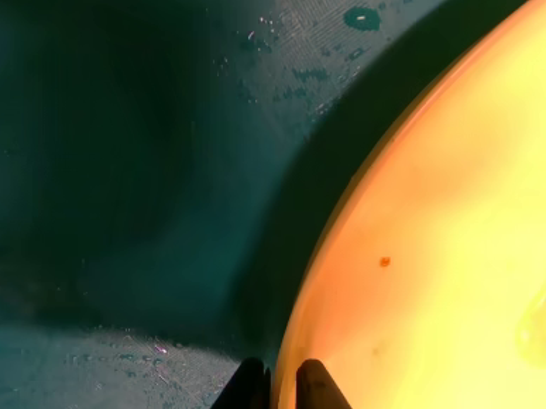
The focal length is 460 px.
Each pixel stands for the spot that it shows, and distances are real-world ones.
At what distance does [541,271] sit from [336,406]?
2.49 inches

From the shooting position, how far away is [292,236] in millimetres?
95

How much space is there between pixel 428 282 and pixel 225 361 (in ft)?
0.159

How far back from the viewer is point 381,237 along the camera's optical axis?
9.4 centimetres

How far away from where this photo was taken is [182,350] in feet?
0.327

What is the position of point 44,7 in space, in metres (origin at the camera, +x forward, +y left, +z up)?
(0.074, 0.036, 0.031)

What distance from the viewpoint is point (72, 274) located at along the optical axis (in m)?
0.090

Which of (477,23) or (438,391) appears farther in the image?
(438,391)

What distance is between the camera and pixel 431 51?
8.6 centimetres

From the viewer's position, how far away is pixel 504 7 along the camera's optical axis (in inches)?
3.32

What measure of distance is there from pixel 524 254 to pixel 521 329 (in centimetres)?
2.0

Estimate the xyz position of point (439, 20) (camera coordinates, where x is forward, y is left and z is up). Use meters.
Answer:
(0.085, -0.031, 0.034)

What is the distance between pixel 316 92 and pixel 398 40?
0.059 ft

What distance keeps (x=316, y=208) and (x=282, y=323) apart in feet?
0.090

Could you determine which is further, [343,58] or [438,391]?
[438,391]

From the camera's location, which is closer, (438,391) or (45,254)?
(45,254)

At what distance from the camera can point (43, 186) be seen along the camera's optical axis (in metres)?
0.083

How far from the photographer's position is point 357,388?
0.104m

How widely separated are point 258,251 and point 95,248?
0.105ft

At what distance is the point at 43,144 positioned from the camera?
0.265 ft

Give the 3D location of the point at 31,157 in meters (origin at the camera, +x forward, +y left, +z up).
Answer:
(0.081, 0.042, 0.008)
